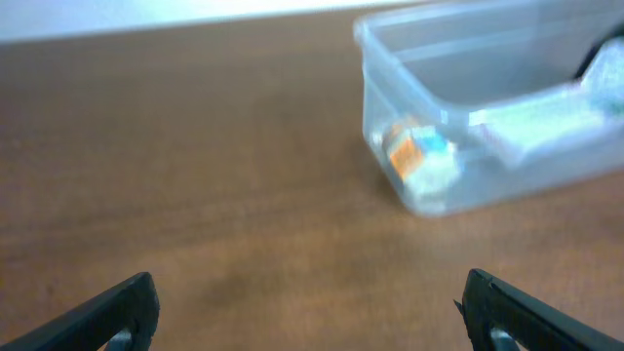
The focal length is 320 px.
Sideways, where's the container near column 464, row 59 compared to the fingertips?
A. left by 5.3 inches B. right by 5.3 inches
B.
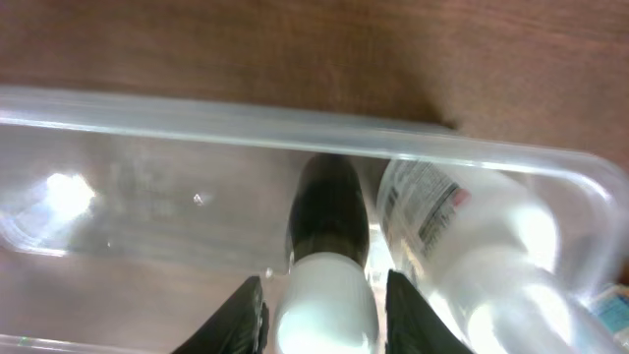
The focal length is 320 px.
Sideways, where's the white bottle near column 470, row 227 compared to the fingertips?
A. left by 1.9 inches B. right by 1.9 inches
B.
